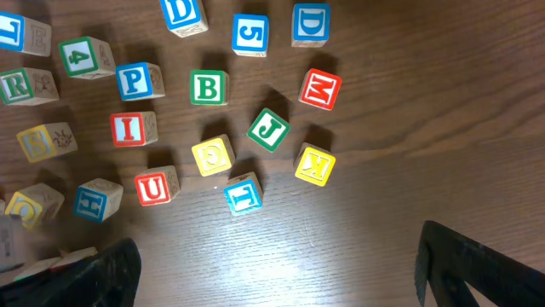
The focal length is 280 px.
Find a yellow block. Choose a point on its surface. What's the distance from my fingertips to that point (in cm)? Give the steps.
Where the fingertips would meet: pixel (269, 253), depth ~ 9.5 cm
Yellow block: pixel (317, 161), depth ~ 25.6 cm
Ahead = object depth - fingertip depth = 25.6 - 9.5 = 16.1 cm
Right of the fingertips ~ 4.4 cm
Down from the fingertips ~ -2.6 cm
Straight-line distance = sqrt(ahead**2 + right**2 + down**2) = sqrt(16.1**2 + 4.4**2 + (-2.6)**2) = 16.9 cm
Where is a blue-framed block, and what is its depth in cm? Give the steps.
Position in the image: (239, 16)
Opposite edges: (232, 31), (268, 34)
Size in the image = sqrt((268 - 232)**2 + (34 - 31)**2) = 36 px
Actual size ~ 3.1 cm
Depth = focal length * actual size / size in the image = 280 * 3.1 / 36 = 24.1 cm
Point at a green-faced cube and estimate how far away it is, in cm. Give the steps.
Position in the image: (269, 129)
Opposite edges: (259, 143), (278, 116)
Size in the image = sqrt((278 - 259)**2 + (143 - 116)**2) = 33 px
Actual size ~ 3.0 cm
Depth = focal length * actual size / size in the image = 280 * 3.0 / 33 = 25.5 cm
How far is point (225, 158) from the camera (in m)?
0.26
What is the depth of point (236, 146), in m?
0.29
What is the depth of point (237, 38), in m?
0.24
